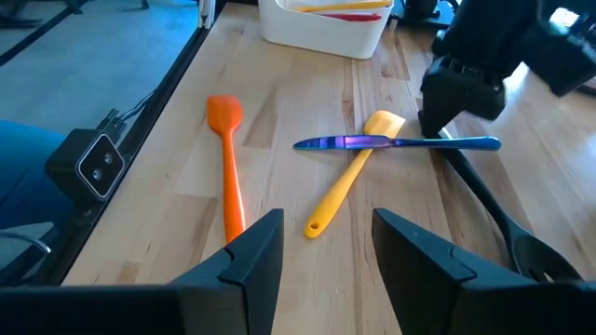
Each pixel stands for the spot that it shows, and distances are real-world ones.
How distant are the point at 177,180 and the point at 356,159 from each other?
0.183m

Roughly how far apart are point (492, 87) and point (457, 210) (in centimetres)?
14.0

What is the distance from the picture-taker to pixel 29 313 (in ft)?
0.111

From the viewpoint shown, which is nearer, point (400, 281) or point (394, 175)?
point (400, 281)

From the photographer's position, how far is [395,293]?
8.6cm

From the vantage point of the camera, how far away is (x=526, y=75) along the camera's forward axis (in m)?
0.488

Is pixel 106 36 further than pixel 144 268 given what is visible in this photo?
Yes

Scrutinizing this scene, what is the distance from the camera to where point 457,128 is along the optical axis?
0.385 meters

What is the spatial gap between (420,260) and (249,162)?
0.258 metres

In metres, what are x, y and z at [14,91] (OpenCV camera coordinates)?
(-1.469, -0.385, 1.506)

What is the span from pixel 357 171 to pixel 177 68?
0.282 metres

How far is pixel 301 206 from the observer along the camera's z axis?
286 mm

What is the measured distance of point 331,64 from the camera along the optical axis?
17.73 inches

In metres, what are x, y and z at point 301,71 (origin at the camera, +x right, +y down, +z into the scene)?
(-0.003, -0.138, 0.431)

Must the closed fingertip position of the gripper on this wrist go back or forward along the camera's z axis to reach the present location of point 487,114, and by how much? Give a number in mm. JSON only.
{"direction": "forward", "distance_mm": 101}

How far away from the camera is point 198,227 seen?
0.261 m

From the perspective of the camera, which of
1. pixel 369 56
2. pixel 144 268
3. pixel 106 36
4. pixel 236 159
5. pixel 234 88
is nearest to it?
pixel 144 268

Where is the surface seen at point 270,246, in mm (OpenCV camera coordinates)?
(-8, 20, 77)

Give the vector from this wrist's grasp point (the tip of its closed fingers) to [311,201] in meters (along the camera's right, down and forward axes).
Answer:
(-0.003, 0.014, 0.182)

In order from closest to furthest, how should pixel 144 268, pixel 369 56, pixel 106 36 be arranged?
pixel 144 268 < pixel 369 56 < pixel 106 36

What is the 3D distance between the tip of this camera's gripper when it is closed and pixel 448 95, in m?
0.156

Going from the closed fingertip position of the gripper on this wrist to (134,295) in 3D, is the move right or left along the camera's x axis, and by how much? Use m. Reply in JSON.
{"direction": "left", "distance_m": 0.030}

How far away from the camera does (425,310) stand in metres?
0.070

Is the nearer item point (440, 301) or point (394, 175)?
point (440, 301)

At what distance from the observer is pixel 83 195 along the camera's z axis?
0.245m
